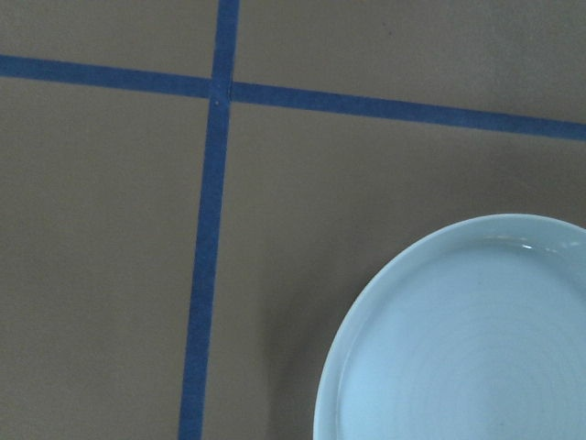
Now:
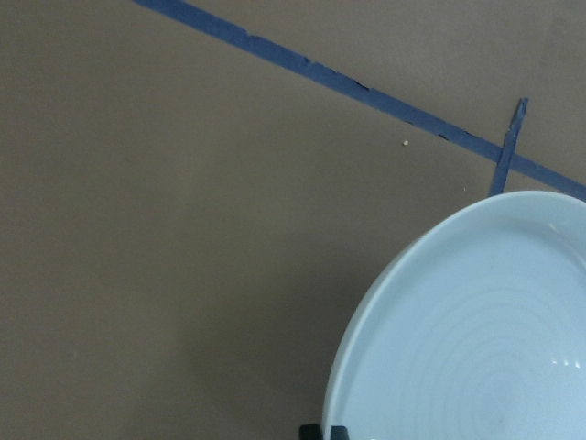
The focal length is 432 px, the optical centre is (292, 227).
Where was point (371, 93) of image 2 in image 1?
out of view
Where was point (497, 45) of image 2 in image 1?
out of view
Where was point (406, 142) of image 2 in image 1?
out of view
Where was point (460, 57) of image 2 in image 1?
out of view
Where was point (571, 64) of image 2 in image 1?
out of view
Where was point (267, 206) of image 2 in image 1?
out of view
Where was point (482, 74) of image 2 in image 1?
out of view
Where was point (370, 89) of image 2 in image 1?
out of view
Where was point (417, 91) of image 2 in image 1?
out of view
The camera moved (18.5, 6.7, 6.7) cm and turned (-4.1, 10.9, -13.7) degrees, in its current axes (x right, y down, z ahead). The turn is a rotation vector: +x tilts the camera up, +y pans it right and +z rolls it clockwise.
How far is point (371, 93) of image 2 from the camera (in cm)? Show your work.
Same point in image 1: out of view, so can't triangulate
Estimated depth ≈ 22.6 cm
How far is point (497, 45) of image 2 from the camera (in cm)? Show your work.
Same point in image 1: out of view, so can't triangulate
Estimated depth ≈ 25.3 cm
